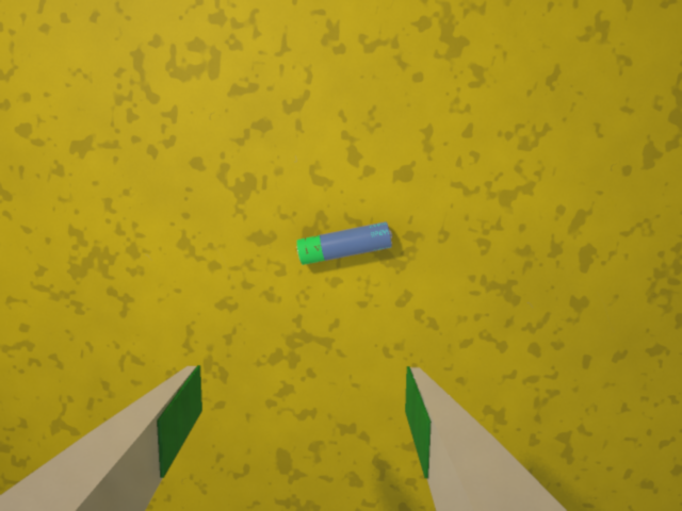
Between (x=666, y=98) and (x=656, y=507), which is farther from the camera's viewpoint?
(x=656, y=507)

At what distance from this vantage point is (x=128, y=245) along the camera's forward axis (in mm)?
260

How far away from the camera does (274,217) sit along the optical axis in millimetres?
256

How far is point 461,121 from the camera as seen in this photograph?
0.809 feet

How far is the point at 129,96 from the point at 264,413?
7.67 inches

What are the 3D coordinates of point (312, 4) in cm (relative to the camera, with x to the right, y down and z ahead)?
(-1.5, -13.0, 23.8)

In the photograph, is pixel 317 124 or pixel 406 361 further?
pixel 406 361

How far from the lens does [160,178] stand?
254 millimetres

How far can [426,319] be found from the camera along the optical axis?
0.26 m

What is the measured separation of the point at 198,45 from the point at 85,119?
7.4 cm

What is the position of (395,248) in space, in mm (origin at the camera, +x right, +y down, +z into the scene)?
(31, -4, 258)

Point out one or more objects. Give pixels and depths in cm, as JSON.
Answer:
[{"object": "battery", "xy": [344, 243], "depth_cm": 24.4}]

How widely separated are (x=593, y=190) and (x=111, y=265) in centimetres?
27.2

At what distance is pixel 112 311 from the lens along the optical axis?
0.875 ft

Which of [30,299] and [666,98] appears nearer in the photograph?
[666,98]

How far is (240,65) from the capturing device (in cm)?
24.4

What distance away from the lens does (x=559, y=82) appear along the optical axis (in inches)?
9.55
